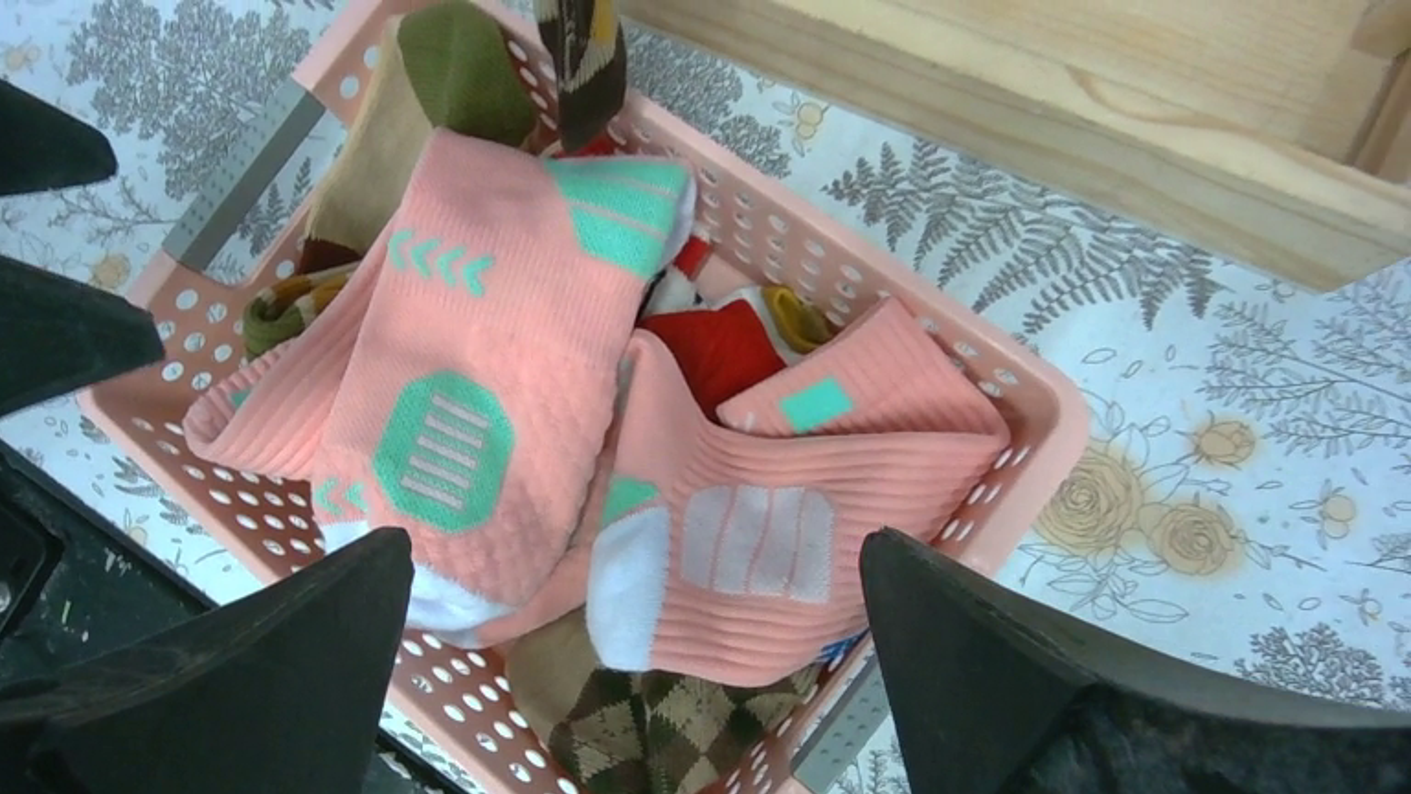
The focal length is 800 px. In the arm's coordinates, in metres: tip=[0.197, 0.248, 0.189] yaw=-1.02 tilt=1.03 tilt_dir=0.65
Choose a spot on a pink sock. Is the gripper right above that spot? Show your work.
Pink sock: pixel (743, 513)
Going straight down, the gripper lands at: (701, 555)
Error right in the image ≈ 0.013 m
Error up in the image ≈ 0.014 m
Image right, in the arm's axes = (cos(yaw), sin(yaw)) = (cos(-1.02), sin(-1.02)) = (0.523, -0.852)
Image up, in the arm's axes = (-sin(yaw), cos(yaw)) = (0.852, 0.523)
Move = error right × image right + error up × image up = 0.013 × (0.523, -0.852) + 0.014 × (0.852, 0.523) = (0.019, -0.004) m
Target = tip + move = (0.197, 0.248) + (0.019, -0.004) = (0.216, 0.244) m
Length of the move = √(0.019² + (-0.004)²) = 0.019 m
Lined up (within 0.02 m)? 0.019 < 0.02, so yes
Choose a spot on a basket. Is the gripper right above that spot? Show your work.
Basket: pixel (779, 243)
Going straight down, the gripper lands at: (701, 555)
Error right in the image ≈ 0.029 m
Error up in the image ≈ 0.111 m
Image right, in the arm's axes = (cos(yaw), sin(yaw)) = (cos(-1.02), sin(-1.02)) = (0.523, -0.852)
Image up, in the arm's axes = (-sin(yaw), cos(yaw)) = (0.852, 0.523)
Move = error right × image right + error up × image up = 0.029 × (0.523, -0.852) + 0.111 × (0.852, 0.523) = (0.110, 0.033) m
Target = tip + move = (0.197, 0.248) + (0.110, 0.033) = (0.307, 0.281) m
Length of the move = √(0.110² + 0.033²) = 0.115 m
Lined up (within 0.02 m)? 0.115 ≥ 0.02, so no
